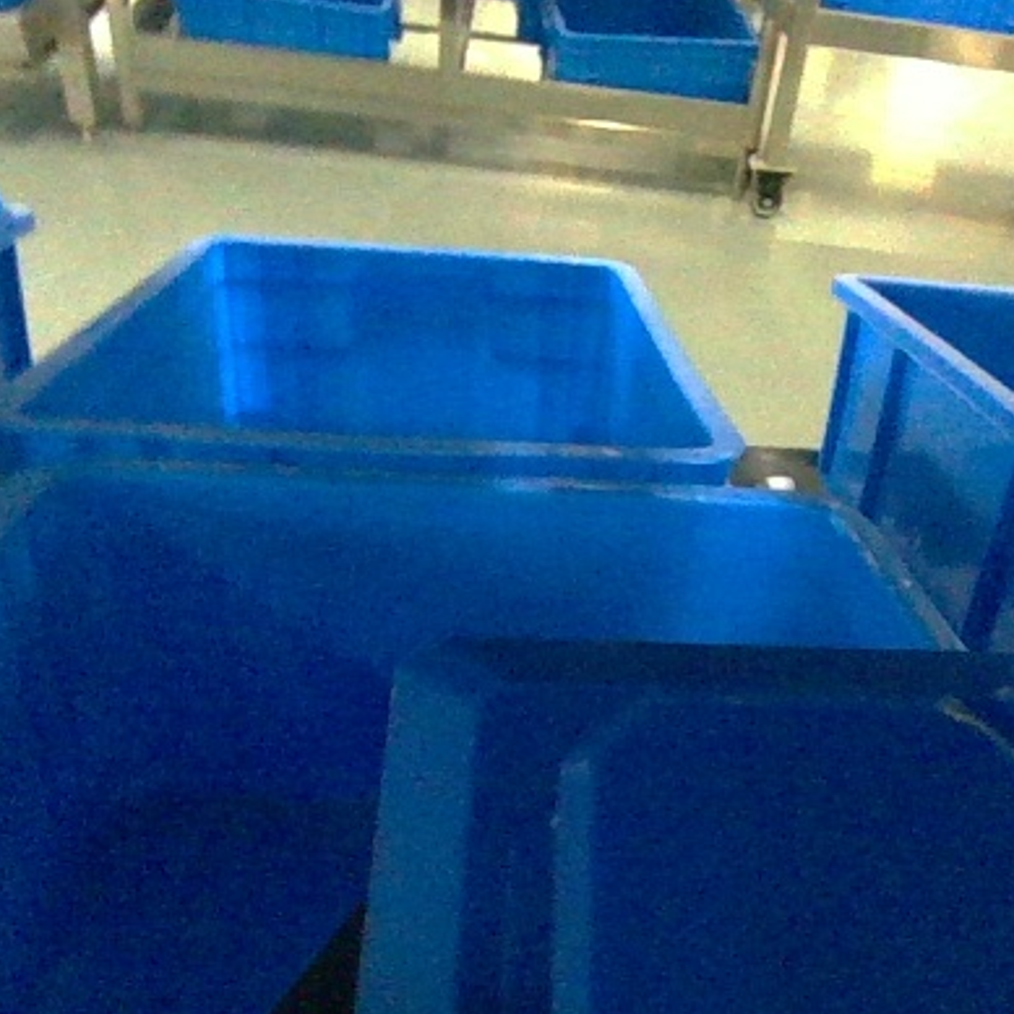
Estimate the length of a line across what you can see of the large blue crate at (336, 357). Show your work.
Physical size ≈ 31.9 cm
Edge pixels: (54, 352), (690, 365)
Size in the image = sqrt((690 - 54)^2 + (365 - 352)^2) = 636 px
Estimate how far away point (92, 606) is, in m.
0.402
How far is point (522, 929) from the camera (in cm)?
6.2
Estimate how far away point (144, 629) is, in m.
0.422
